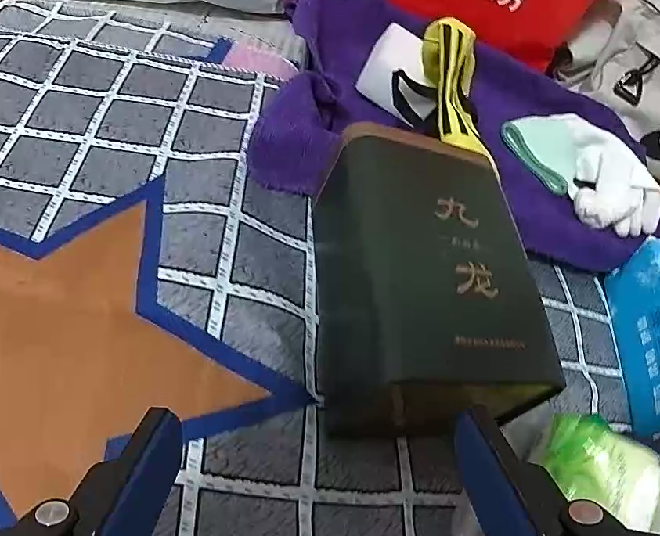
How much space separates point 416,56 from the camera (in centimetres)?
31.3

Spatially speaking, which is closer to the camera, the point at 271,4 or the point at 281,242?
the point at 281,242

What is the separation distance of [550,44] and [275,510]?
17.52 inches

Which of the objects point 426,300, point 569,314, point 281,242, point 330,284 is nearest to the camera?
point 426,300

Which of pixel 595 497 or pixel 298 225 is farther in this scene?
pixel 298 225

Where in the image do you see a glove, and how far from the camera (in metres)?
(601, 176), 0.348 metres

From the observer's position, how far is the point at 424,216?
0.179 metres

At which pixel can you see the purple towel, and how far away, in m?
[554, 94], 0.407 m

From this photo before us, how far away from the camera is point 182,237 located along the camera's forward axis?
20.5cm

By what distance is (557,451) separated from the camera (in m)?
0.181

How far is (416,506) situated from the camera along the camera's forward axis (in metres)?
0.175

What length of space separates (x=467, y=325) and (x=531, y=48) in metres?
0.362

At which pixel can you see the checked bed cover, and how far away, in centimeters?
(30, 125), 21.5 centimeters

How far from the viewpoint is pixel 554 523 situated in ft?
0.226

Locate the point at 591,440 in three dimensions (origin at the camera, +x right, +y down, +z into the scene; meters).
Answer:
(0.116, 0.075, 0.180)

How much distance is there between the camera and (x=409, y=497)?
0.176 m

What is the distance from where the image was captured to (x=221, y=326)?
0.614 feet

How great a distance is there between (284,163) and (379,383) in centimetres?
13.0

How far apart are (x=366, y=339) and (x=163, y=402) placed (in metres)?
0.078

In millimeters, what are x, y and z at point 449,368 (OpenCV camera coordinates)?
(37, 31, 144)
